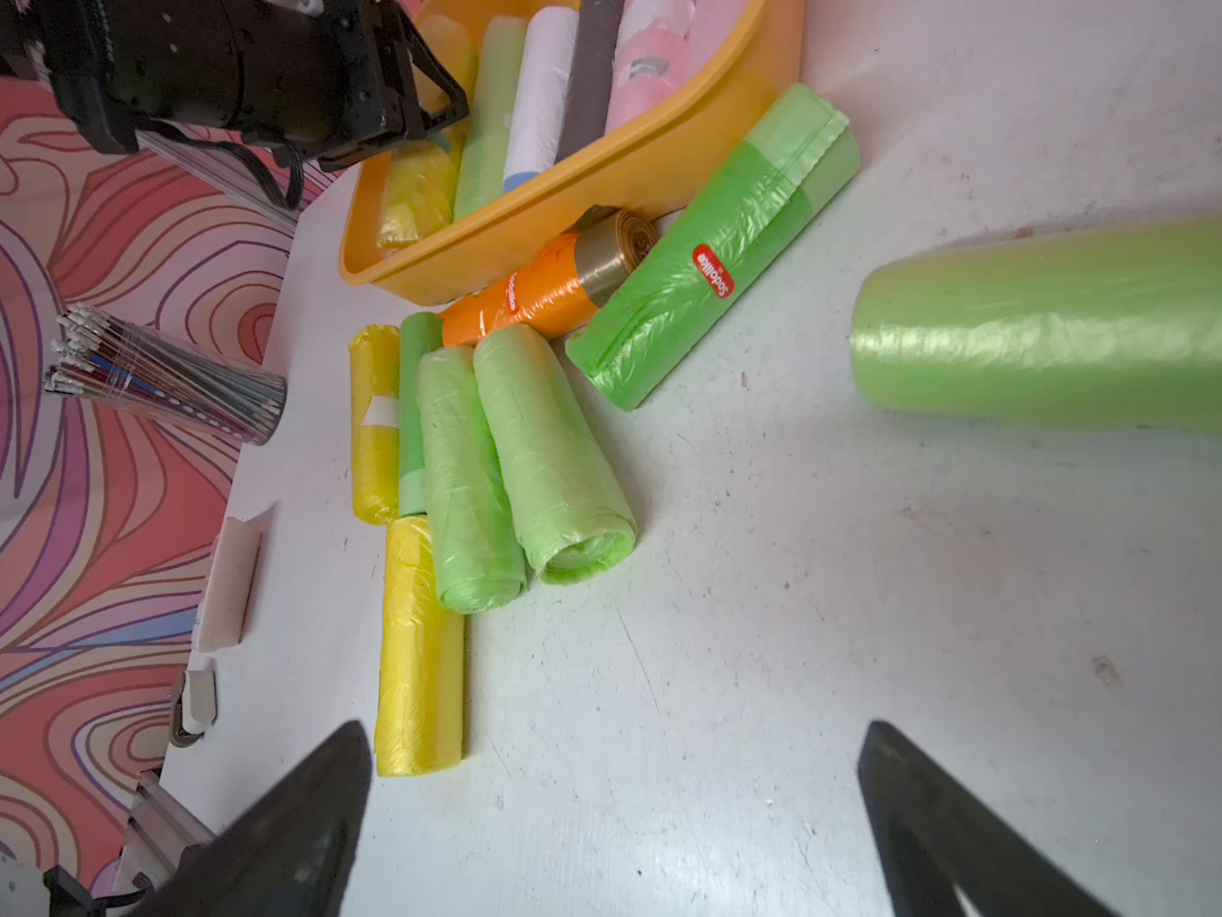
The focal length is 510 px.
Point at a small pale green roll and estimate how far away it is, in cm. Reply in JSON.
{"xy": [478, 552], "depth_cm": 26.9}
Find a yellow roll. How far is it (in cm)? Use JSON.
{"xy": [421, 670], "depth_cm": 28.6}
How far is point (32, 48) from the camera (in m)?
0.20
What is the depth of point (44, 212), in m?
0.59
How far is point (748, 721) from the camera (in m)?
0.21
